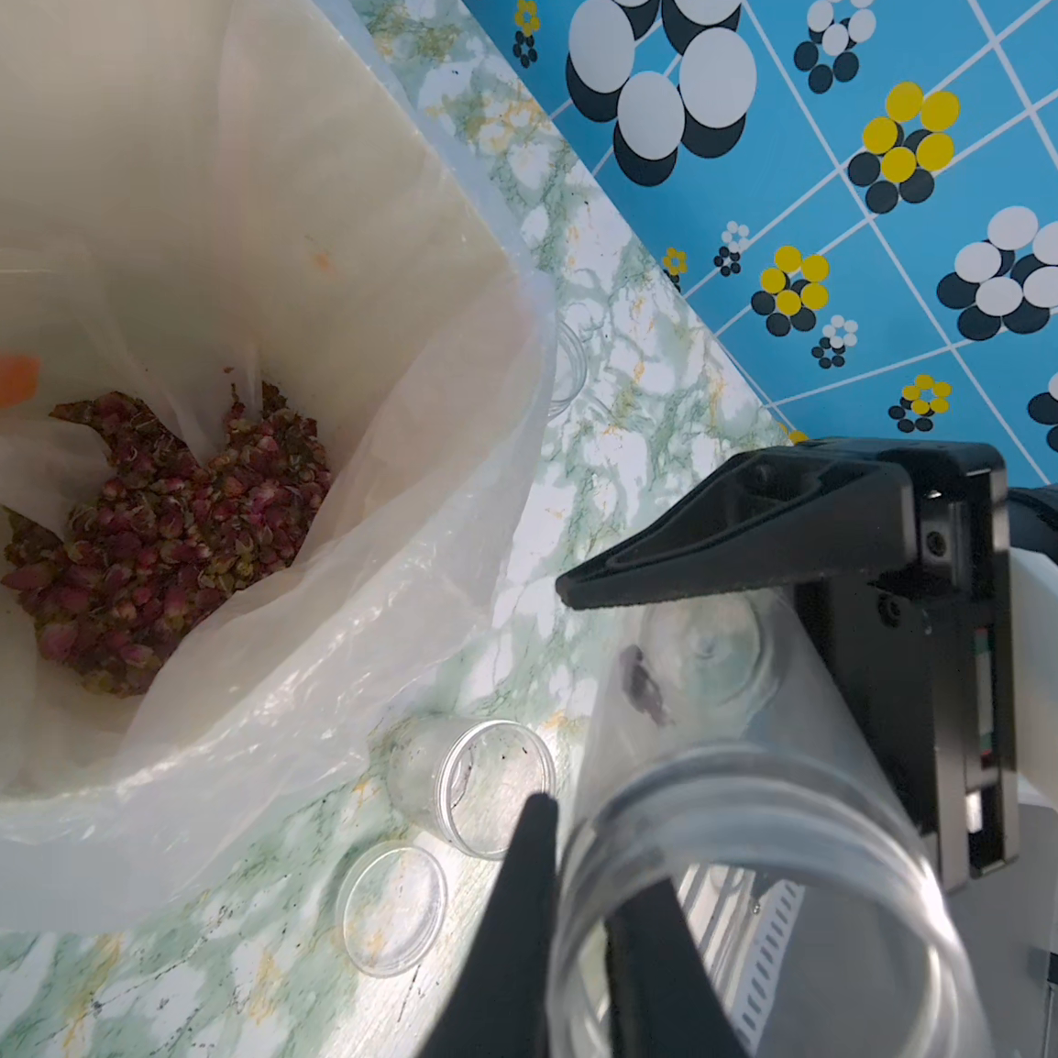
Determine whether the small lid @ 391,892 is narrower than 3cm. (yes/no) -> no
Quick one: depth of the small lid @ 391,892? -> It's about 39.1cm away.
